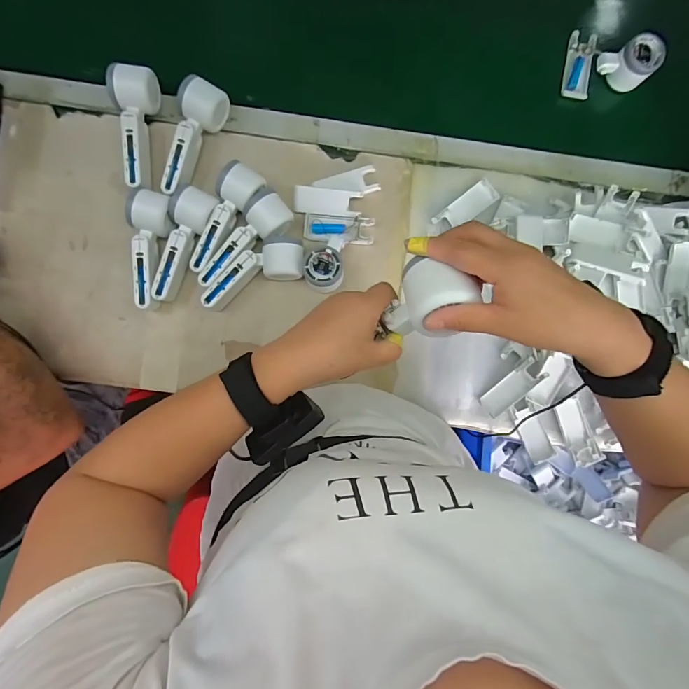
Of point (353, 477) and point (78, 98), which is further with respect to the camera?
point (78, 98)

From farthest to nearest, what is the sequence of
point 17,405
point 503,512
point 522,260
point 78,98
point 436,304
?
1. point 78,98
2. point 17,405
3. point 436,304
4. point 522,260
5. point 503,512

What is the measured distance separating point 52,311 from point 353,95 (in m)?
0.563

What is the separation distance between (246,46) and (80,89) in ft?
0.824

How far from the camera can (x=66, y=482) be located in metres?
0.283

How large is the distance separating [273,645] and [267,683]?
1.3 centimetres

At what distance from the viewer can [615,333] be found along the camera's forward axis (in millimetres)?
274

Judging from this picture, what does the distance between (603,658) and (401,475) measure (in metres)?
0.130

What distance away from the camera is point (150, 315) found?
0.594m

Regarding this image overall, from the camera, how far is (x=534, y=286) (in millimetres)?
272

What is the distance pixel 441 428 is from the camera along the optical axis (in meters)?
0.477

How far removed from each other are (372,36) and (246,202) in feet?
1.016

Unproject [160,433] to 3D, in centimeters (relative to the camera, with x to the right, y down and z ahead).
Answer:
(-13.4, 6.4, 28.5)

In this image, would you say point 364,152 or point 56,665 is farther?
point 364,152

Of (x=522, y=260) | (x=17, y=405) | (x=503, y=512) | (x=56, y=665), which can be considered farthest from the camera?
(x=17, y=405)

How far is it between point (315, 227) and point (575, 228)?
37.8 cm

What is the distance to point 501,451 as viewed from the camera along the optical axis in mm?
794

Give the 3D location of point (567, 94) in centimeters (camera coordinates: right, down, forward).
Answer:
(34.4, -38.5, 60.6)

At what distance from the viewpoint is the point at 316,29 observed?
0.587 meters

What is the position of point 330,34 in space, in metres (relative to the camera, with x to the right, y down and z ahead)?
(-0.021, -0.464, 0.588)

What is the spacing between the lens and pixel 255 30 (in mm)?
591

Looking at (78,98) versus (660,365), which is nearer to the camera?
(660,365)

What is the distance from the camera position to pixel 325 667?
0.169 meters
